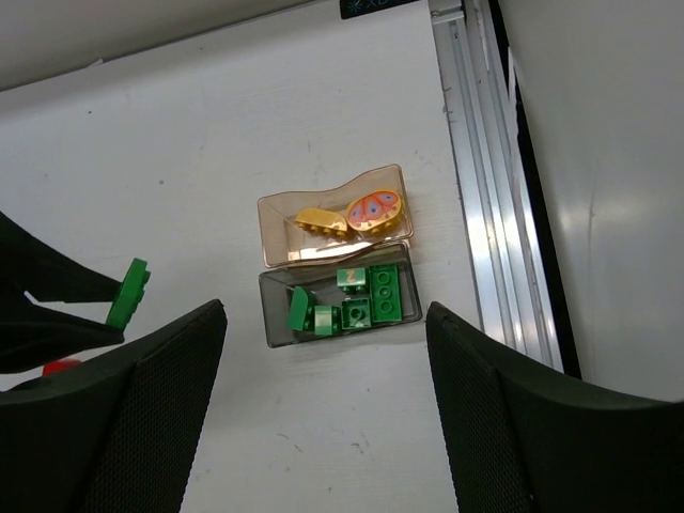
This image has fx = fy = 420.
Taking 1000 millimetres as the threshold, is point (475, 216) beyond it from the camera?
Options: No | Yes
No
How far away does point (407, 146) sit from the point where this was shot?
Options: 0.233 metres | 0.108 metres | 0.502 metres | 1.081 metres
0.502 metres
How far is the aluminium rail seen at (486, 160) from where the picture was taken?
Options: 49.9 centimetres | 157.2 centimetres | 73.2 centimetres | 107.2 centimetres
49.9 centimetres
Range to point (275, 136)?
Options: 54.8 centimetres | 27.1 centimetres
54.8 centimetres
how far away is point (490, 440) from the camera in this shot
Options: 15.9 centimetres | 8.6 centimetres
8.6 centimetres
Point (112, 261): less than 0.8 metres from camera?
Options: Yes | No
Yes
